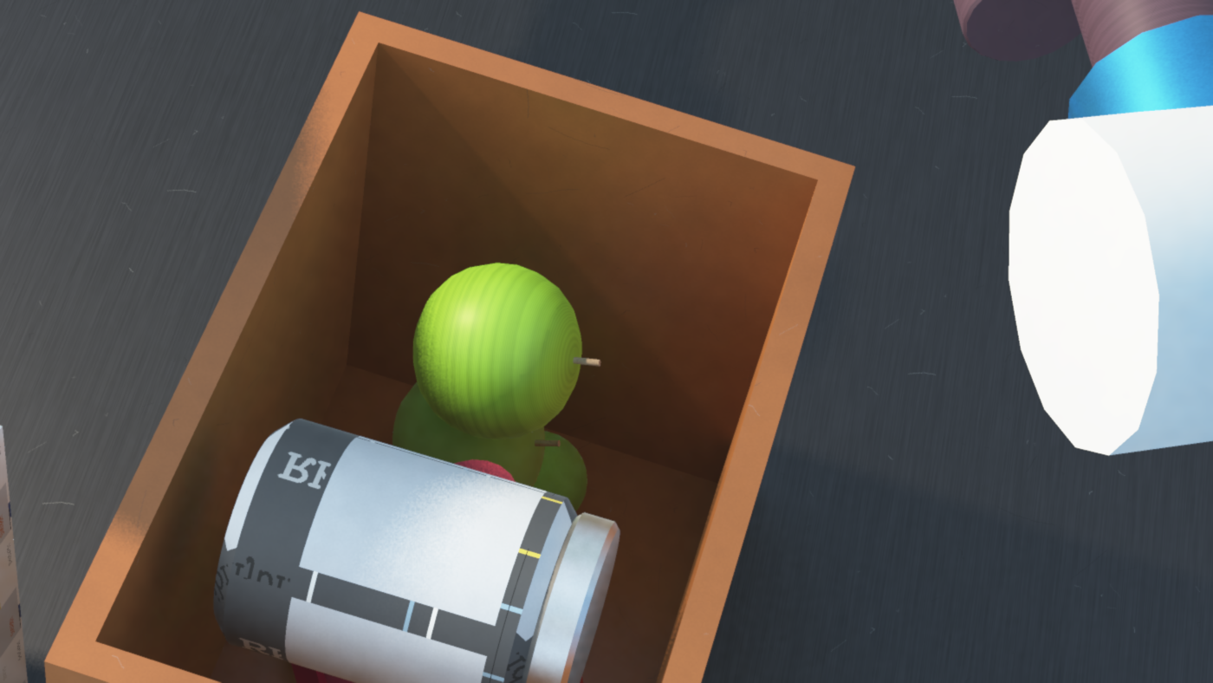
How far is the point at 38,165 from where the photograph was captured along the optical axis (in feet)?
3.892

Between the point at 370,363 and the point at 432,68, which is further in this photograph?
the point at 370,363

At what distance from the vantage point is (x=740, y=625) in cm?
109.5

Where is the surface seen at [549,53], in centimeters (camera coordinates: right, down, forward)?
(-2.9, -14.5, 127.2)

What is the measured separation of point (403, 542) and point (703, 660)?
0.106 metres

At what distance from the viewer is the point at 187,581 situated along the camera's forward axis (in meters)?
0.927

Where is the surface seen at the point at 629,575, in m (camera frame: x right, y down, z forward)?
(0.010, 0.102, 1.098)

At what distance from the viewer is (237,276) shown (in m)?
0.894

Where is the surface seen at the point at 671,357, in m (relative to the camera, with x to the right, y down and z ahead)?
(0.027, 0.007, 1.070)

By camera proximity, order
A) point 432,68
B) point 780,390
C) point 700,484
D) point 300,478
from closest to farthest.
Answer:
point 300,478, point 780,390, point 432,68, point 700,484

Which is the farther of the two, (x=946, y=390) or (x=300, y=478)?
(x=946, y=390)

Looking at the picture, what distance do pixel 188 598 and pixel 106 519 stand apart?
15.5 cm

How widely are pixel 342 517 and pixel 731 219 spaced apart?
0.233 m

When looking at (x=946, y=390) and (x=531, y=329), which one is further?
(x=946, y=390)

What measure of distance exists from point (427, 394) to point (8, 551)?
16.4 centimetres

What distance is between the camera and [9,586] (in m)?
0.939

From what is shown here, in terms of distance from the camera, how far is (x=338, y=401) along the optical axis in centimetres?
113.0

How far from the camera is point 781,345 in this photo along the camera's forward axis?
2.986ft

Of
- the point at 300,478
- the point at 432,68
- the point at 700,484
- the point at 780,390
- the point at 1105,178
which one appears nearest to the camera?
the point at 1105,178

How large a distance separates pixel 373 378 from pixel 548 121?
0.690 feet

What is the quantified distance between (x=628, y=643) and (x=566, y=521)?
0.794ft

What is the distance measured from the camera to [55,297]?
1144mm

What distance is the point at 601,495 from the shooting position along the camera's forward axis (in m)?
1.120
